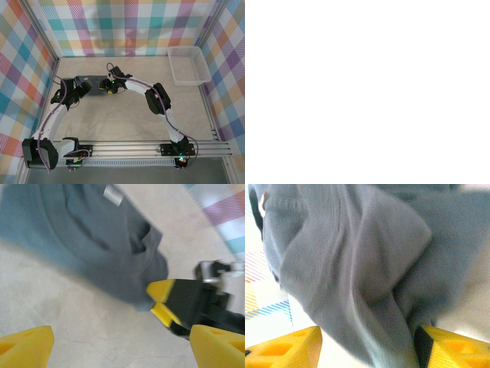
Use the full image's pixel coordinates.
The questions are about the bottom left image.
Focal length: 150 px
Input: What distance separates the point at (156, 197) from the camera?
Output: approximately 35.0 centimeters
Input: Distance of the point at (154, 221) relative to the t-shirt @ (88, 241)?
Output: approximately 19.7 centimeters
Input: Tell me how far into the scene the point at (72, 355) sits, measured from the camera.
Output: approximately 22.0 centimeters
Input: Quick one: depth of the t-shirt @ (88, 241)?
Output: approximately 20.9 centimeters
Input: Need depth of the point at (109, 300) from the camera.
Output: approximately 26.2 centimeters
Input: What's the depth to the point at (154, 221)?
Output: approximately 34.2 centimeters
Input: Compute the norm of the vector from the point at (118, 348) to the point at (109, 244).
Output: approximately 18.0 centimeters
